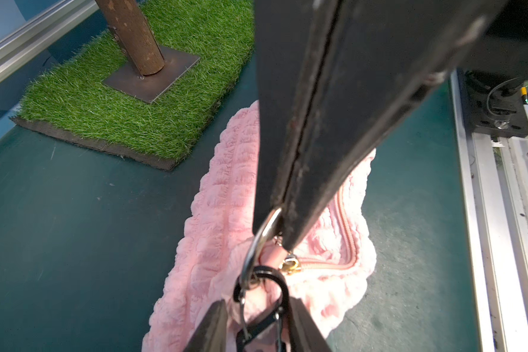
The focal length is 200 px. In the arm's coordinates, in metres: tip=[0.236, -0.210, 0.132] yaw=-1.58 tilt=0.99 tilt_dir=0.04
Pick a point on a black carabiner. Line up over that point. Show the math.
Black carabiner: at (266, 319)
Going straight down, the gripper lands at: (258, 297)
Error right in the picture: about 0.004 m
Error up in the picture: about -0.007 m
Picture right, in the arm's axes = (cos(yaw), sin(yaw)) = (cos(-1.58), sin(-1.58)) = (-0.009, -1.000)
Picture up, in the arm's axes = (-sin(yaw), cos(yaw)) = (1.000, -0.009)
Move = error right * picture right + error up * picture up = 0.004 * (-0.009, -1.000) + (-0.007) * (1.000, -0.009) = (-0.007, -0.004) m
Target = tip + move = (0.236, -0.210) + (-0.007, -0.004) = (0.229, -0.214) m
Distance to move = sqrt((-0.007)^2 + (-0.004)^2) = 0.008 m
Lined up before moving (within 0.02 m)? 0.008 < 0.02, so yes
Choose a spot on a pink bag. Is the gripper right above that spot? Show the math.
Pink bag: at (336, 255)
Going straight down, the gripper lands at: (258, 297)
Error right in the picture: about 0.045 m
Error up in the picture: about 0.021 m
Picture right, in the arm's axes = (cos(yaw), sin(yaw)) = (cos(-1.58), sin(-1.58)) = (-0.009, -1.000)
Picture up, in the arm's axes = (-sin(yaw), cos(yaw)) = (1.000, -0.009)
Move = error right * picture right + error up * picture up = 0.045 * (-0.009, -1.000) + 0.021 * (1.000, -0.009) = (0.021, -0.045) m
Target = tip + move = (0.236, -0.210) + (0.021, -0.045) = (0.257, -0.255) m
Distance to move = sqrt(0.021^2 + (-0.045)^2) = 0.050 m
Lined up (within 0.02 m)? 0.050 >= 0.02, so no
